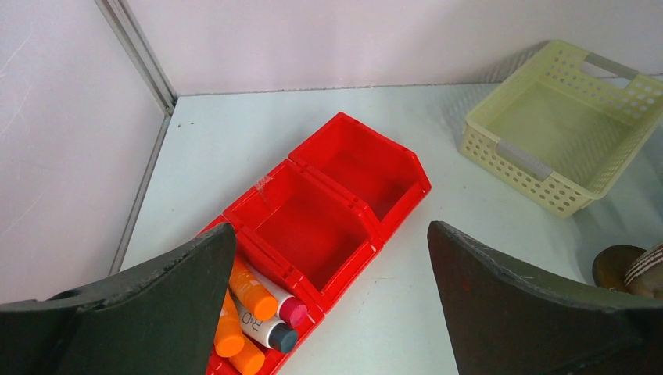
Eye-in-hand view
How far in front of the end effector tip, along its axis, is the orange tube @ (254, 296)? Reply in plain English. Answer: In the gripper's forward direction, the gap from the tips to the orange tube @ (254, 296) measures 6.3 cm.
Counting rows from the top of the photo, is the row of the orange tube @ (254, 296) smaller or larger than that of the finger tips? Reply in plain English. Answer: The row number is larger for the orange tube @ (254, 296).
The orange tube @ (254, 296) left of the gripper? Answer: yep
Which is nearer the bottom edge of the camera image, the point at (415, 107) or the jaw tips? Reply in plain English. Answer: The jaw tips are closer to the bottom edge than the point at (415, 107).
